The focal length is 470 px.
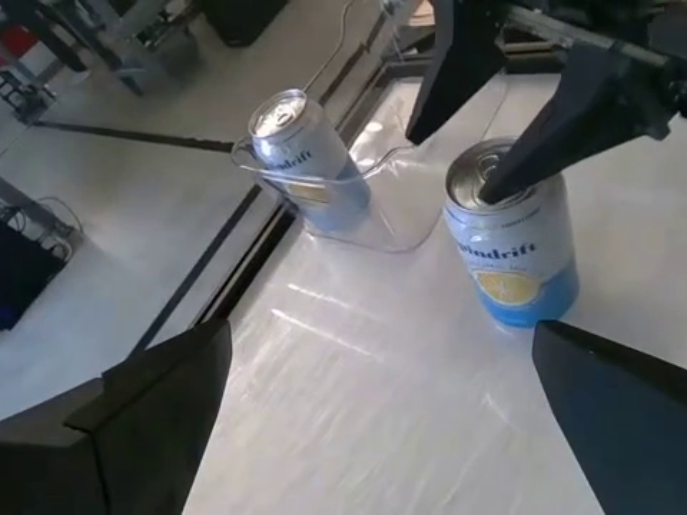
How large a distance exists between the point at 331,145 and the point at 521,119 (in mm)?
184

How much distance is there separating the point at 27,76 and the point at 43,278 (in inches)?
95.04

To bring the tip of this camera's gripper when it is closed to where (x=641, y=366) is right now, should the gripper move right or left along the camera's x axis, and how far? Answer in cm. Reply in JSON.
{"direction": "right", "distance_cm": 4.0}

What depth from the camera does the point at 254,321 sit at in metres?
0.433

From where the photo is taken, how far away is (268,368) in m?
0.394

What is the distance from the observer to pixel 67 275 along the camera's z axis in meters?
2.501

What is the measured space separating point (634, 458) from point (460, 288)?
0.936ft

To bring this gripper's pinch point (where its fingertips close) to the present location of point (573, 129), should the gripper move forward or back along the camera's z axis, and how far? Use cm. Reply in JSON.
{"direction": "forward", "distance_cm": 8.5}

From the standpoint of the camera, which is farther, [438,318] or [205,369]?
[438,318]

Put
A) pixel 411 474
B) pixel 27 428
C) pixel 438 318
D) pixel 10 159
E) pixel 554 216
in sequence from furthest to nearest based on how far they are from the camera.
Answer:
pixel 10 159
pixel 438 318
pixel 411 474
pixel 554 216
pixel 27 428

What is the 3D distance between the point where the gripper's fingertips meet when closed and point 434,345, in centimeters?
24.0

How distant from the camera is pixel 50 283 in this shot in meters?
2.539

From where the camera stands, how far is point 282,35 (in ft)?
10.320

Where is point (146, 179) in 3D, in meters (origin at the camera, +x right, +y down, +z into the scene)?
(-1.169, -0.463, 2.756)

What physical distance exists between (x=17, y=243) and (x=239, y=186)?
4.082ft

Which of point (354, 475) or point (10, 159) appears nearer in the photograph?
point (354, 475)

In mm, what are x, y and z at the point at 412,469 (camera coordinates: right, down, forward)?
(45, 137, 295)

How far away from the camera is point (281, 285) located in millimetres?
444

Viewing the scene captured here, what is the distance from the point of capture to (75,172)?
3315 millimetres

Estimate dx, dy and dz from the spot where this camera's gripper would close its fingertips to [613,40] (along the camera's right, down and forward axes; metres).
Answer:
(0.092, -0.103, 0.066)

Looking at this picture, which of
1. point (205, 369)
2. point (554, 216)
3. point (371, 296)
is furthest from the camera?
point (371, 296)

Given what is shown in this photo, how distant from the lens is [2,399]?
2.102 m

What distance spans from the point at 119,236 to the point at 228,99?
3.589 feet

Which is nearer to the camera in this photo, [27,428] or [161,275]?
[27,428]

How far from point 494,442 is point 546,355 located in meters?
0.209

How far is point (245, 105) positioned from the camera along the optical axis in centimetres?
277.8

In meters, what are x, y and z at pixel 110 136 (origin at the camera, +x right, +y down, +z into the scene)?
(-1.718, -0.893, 3.422)
